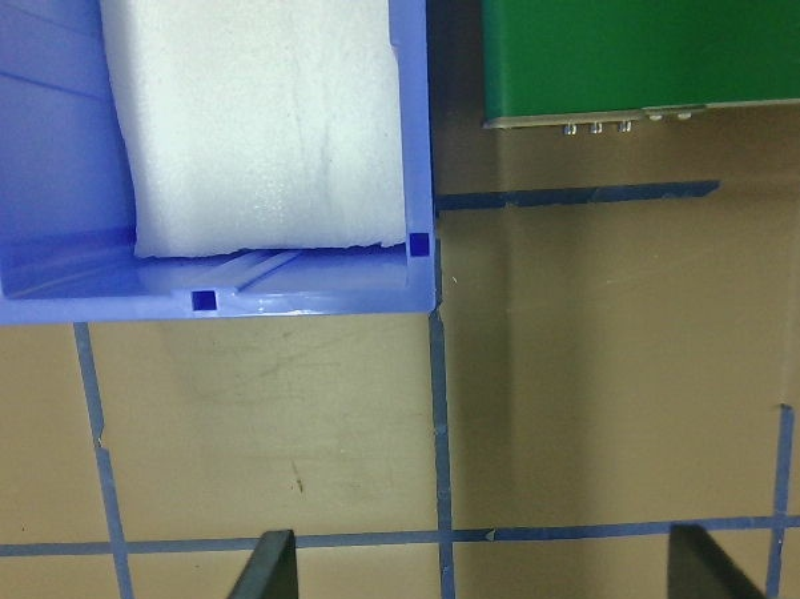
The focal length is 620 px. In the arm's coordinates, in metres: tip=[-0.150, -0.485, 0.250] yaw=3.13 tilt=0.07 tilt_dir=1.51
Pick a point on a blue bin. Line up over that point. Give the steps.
Blue bin: pixel (69, 266)
Where the gripper would land: (451, 337)
Offset right in the picture ≈ -0.198 m
Offset up in the picture ≈ 0.060 m
Picture right, in the arm's axes = (cos(yaw), sin(yaw)) = (cos(3.13), sin(3.13)) = (-1.000, 0.012)
Picture up, in the arm's axes = (-sin(yaw), cos(yaw)) = (-0.012, -1.000)
Move = offset right · picture right + offset up · picture up = -0.198 · (-1.000, 0.012) + 0.060 · (-0.012, -1.000) = (0.197, -0.062) m
Goal = tip + move = (-0.150, -0.485) + (0.197, -0.062) = (0.047, -0.547) m
Length of the move = √(0.197² + (-0.062)²) = 0.207 m
Lined up before moving (within 0.02 m)? 0.207 ≥ 0.02, so no
